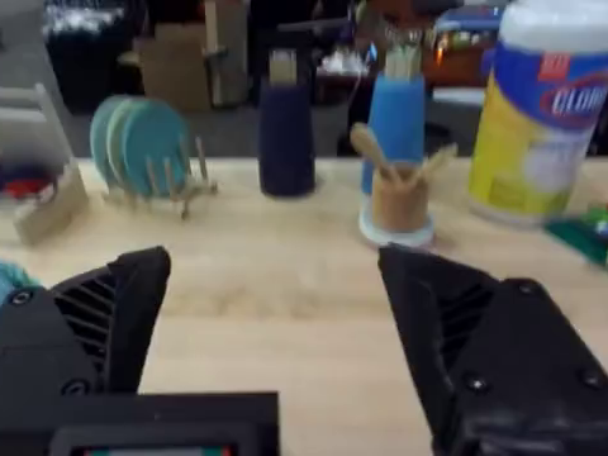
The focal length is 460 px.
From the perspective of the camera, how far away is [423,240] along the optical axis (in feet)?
1.614

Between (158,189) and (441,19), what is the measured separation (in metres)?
1.427

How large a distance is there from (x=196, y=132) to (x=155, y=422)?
300.2cm

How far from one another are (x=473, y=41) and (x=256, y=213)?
4.153 ft

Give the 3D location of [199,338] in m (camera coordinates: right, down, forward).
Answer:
(-0.092, 0.097, 0.403)

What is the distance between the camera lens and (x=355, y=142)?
0.474 meters

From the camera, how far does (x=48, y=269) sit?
48.1 cm

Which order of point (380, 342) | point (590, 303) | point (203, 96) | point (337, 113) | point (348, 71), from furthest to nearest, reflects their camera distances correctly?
point (203, 96), point (337, 113), point (348, 71), point (590, 303), point (380, 342)

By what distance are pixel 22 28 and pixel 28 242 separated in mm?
6586

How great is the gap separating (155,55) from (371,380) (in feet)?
10.285

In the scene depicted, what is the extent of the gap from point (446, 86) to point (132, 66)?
104.57 inches

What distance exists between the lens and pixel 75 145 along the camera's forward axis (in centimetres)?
274.8

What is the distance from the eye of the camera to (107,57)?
3.115 metres

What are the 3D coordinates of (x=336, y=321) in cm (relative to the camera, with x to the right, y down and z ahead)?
(2.8, 8.3, 42.0)

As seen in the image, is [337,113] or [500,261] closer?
[500,261]

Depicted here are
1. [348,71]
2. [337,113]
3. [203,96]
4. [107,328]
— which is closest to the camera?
[107,328]

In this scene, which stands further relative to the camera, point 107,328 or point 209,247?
point 209,247

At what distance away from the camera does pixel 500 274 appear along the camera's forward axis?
1.542 ft

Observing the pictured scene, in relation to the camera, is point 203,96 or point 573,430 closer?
point 573,430

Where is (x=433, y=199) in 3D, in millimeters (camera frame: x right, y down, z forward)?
(159, -35, 584)

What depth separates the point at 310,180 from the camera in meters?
0.594

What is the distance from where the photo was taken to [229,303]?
43.8 cm

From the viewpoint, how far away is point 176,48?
300.6 centimetres
